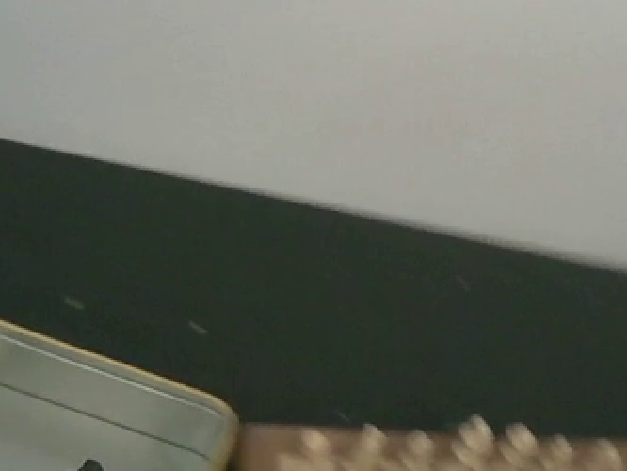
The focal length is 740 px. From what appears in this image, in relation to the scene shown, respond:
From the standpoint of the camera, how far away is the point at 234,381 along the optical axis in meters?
0.50

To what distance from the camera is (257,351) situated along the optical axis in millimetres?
528

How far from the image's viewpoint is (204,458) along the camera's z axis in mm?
440

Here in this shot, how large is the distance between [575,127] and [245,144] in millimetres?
311

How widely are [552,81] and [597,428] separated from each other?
1.016ft

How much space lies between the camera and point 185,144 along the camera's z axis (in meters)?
0.70

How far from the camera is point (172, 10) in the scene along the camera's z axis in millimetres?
624

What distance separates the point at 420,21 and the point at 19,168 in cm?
35.6

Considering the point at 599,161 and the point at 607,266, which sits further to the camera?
the point at 607,266

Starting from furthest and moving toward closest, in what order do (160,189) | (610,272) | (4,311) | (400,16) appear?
1. (610,272)
2. (160,189)
3. (400,16)
4. (4,311)

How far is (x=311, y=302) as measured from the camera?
1.926 feet

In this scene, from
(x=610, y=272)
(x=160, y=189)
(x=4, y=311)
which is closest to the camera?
(x=4, y=311)

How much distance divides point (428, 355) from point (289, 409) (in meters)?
0.13

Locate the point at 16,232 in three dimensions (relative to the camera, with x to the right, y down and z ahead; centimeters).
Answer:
(-21.9, -0.2, 57.4)

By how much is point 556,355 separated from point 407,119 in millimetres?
250

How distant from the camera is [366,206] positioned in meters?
0.74

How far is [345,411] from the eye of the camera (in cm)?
50.1

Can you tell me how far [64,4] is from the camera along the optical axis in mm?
623

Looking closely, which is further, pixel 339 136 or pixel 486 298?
pixel 339 136

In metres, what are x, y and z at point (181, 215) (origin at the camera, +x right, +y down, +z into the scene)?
(-0.110, -0.016, 0.641)

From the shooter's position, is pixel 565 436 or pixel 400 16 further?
pixel 400 16

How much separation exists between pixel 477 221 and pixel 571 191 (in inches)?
3.92

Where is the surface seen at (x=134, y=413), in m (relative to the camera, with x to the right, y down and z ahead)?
(-0.102, 0.103, 0.435)
